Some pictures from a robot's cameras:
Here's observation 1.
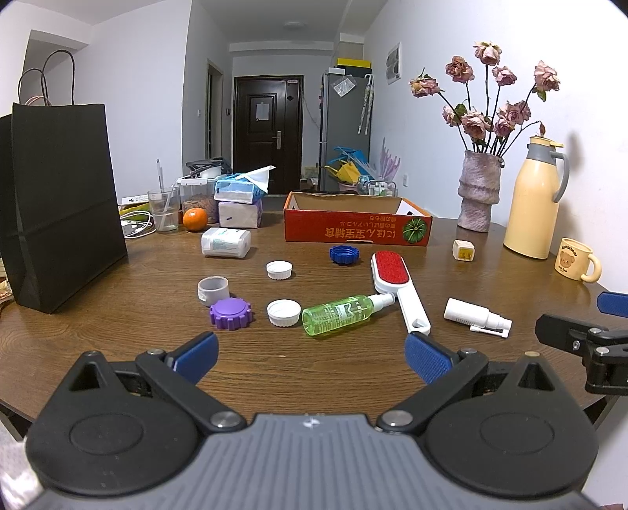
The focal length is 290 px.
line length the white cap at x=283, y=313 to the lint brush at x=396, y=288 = 6.6 inches
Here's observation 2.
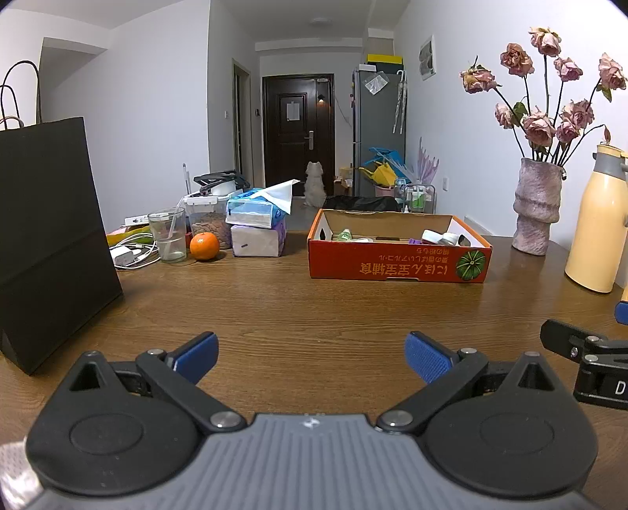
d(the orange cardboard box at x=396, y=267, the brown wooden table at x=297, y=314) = 7.5 inches
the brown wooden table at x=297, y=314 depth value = 16.2 inches
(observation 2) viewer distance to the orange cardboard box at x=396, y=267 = 19.0 inches
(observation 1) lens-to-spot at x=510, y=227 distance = 25.9 inches
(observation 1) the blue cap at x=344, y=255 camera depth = 20.4 inches
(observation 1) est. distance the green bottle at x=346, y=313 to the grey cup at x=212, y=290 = 7.7 inches
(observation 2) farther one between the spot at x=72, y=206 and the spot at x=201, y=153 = the spot at x=201, y=153
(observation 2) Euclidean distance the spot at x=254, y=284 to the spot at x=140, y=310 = 7.9 inches
